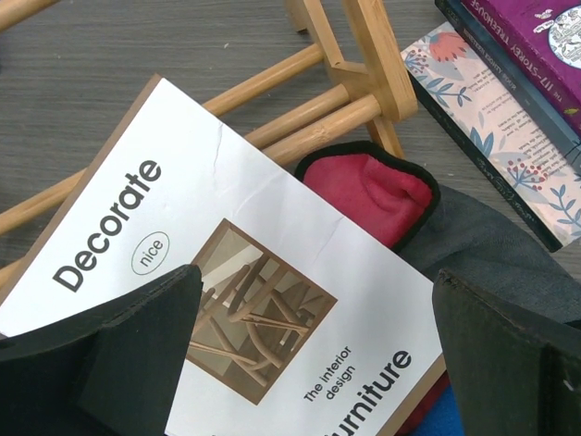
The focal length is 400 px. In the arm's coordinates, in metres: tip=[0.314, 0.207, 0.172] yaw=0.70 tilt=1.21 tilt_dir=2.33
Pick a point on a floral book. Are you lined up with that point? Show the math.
Floral book: at (463, 94)
Going straight down, the gripper lands at: (338, 304)
Error right in the image: about 0.094 m
Error up in the image: about 0.166 m
Image right, in the arm's axes = (cos(yaw), sin(yaw)) = (cos(0.70), sin(0.70)) = (0.765, 0.644)
Image up, in the arm's axes = (-sin(yaw), cos(yaw)) = (-0.644, 0.765)
Move = error right * image right + error up * image up = 0.094 * (0.765, 0.644) + 0.166 * (-0.644, 0.765) = (-0.035, 0.188) m
Target = tip + move = (0.314, 0.207) + (-0.035, 0.188) = (0.279, 0.395) m
Distance to move = sqrt((-0.035)^2 + 0.188^2) = 0.191 m
Lined up (within 0.02 m)? 0.191 >= 0.02, so no
